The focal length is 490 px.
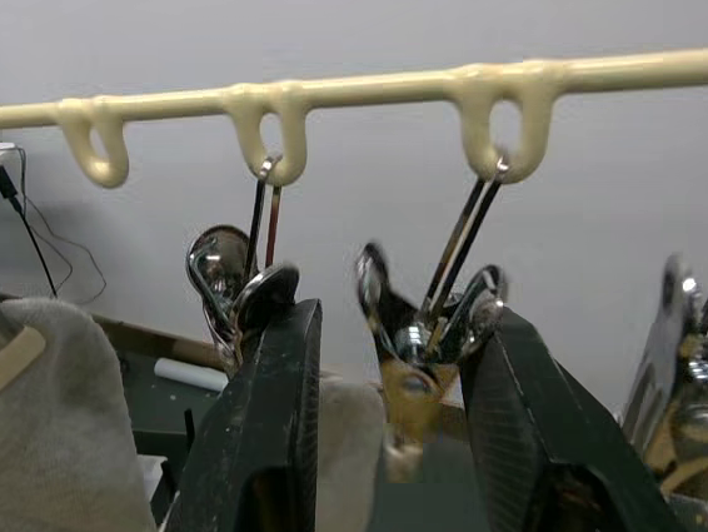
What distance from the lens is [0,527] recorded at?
0.488ft

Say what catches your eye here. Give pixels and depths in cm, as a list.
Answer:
- metal clip [424,332]: 9.0 cm

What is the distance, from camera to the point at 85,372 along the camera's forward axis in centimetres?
16.6

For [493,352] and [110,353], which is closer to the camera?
[493,352]

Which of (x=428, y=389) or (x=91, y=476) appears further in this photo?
(x=91, y=476)

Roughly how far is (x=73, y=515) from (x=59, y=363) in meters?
0.061

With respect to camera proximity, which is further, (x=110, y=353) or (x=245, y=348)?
(x=110, y=353)

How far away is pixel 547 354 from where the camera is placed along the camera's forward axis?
76 millimetres

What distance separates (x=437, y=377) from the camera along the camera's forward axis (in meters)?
0.092

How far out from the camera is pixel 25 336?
140mm

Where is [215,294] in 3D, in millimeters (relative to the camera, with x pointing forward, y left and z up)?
(97, 27, -6)

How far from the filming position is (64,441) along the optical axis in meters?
0.169

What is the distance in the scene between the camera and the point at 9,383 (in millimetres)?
140

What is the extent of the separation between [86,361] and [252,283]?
111 millimetres

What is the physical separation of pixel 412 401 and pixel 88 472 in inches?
5.44

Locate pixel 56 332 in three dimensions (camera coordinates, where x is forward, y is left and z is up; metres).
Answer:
(0.151, 0.093, -0.021)

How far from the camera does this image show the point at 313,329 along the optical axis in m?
0.083
